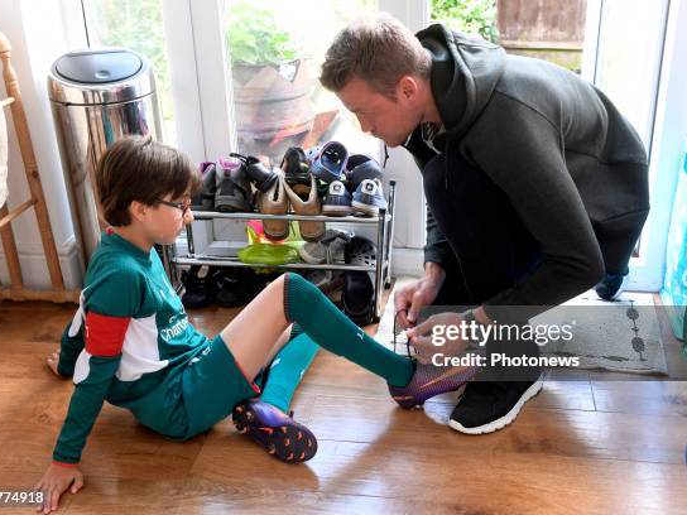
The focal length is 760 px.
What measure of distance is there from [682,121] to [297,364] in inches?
46.4

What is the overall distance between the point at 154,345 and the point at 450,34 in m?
0.86

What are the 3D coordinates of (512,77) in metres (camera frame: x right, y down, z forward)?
(0.32, -0.34, 1.43)

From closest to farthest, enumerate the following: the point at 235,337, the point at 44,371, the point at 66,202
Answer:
the point at 235,337, the point at 44,371, the point at 66,202

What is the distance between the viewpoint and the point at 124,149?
4.87 ft

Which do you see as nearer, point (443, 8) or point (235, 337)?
point (235, 337)

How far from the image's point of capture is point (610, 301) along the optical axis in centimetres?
212

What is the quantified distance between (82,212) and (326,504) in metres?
1.14

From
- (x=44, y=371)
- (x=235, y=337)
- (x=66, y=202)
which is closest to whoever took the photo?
(x=235, y=337)

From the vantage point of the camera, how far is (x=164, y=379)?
1587mm

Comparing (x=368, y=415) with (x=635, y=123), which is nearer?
(x=368, y=415)

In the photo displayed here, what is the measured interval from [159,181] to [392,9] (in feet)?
3.07

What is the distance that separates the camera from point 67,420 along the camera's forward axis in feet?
4.80

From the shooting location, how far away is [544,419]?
170cm

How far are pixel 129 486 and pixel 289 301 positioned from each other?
490 millimetres

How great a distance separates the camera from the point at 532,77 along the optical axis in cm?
146

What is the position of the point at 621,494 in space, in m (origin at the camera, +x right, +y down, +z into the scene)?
(0.54, 0.46, 1.46)

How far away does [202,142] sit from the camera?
2338 mm

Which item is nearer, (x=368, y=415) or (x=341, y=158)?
(x=368, y=415)

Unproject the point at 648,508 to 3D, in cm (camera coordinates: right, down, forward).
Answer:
(58, 47, 143)

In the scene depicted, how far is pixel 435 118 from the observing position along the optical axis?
149cm

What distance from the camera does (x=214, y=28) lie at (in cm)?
219

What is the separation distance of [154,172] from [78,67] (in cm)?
71
